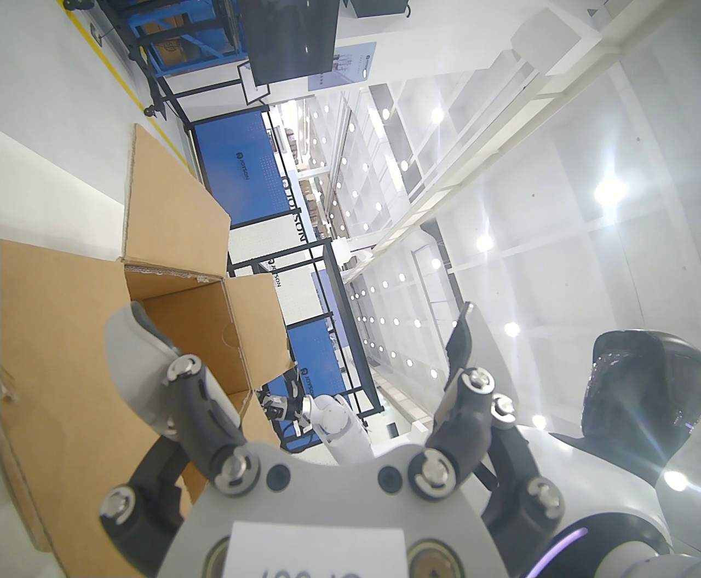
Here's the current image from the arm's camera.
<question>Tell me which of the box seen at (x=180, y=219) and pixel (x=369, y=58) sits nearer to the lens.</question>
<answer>Closer: the box seen at (x=180, y=219)</answer>
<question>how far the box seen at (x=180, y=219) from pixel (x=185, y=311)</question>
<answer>Close to 26cm.</answer>
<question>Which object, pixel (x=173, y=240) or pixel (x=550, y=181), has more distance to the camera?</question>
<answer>It's pixel (x=550, y=181).</answer>
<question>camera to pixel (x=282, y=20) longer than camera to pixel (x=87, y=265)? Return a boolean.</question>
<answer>True</answer>
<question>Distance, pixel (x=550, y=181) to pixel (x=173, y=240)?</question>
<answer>It comes to 532cm.</answer>
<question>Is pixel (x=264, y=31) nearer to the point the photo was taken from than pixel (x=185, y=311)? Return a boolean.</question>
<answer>False</answer>
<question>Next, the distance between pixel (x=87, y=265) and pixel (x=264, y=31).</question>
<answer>It comes to 291cm.</answer>
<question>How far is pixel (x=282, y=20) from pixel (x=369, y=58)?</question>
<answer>The distance is about 136cm.</answer>
